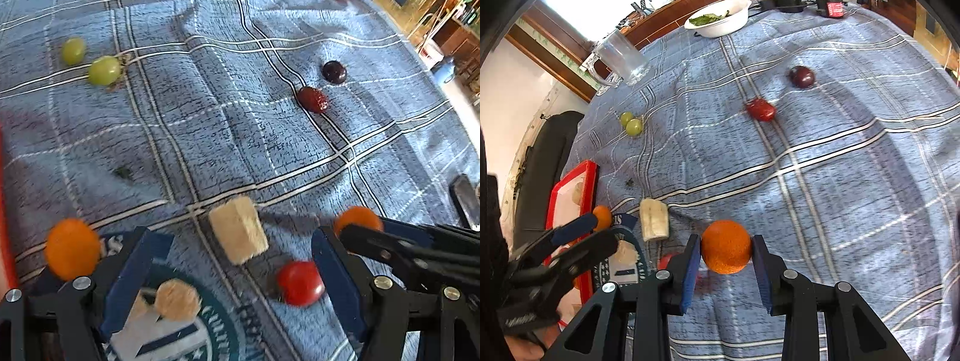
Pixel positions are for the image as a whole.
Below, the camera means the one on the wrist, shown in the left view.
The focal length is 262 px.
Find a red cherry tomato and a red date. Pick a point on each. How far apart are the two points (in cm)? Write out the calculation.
Red cherry tomato: pixel (300, 284), depth ≈ 14.6 cm
Red date: pixel (313, 100), depth ≈ 23.9 cm
Offset in the image plane ≈ 14.0 cm
Depth offset = 23.9 − 14.6 = 9.3 cm
Straight-line distance = √(offset in the image plane² + depth offset²) = √(14.0² + 9.3²) = 16.8 cm
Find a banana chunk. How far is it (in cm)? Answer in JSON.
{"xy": [239, 234], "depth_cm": 15.2}
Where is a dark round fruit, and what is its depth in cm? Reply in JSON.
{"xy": [335, 72], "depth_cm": 26.8}
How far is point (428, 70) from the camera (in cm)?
37.9
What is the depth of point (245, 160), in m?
0.20
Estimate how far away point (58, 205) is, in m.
0.14
